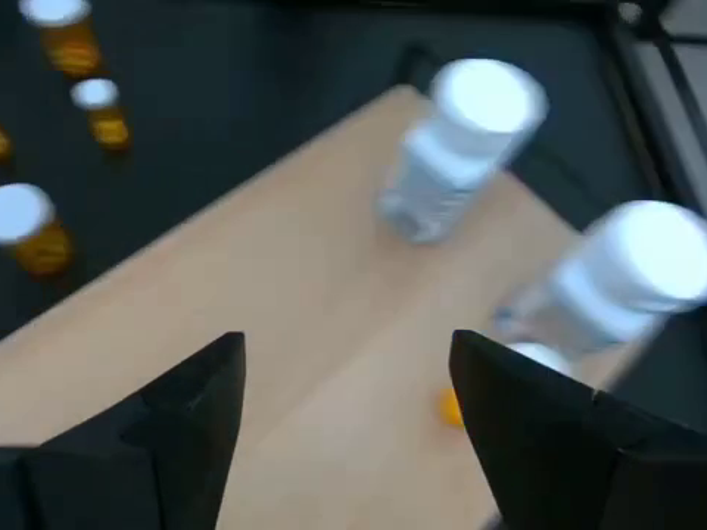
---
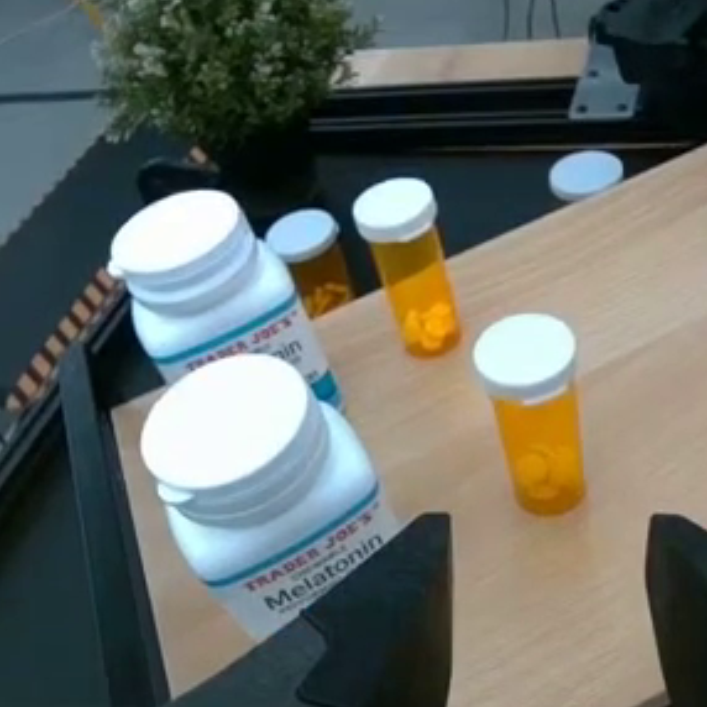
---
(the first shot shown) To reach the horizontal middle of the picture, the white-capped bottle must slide left.
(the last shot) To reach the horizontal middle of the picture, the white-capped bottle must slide right.
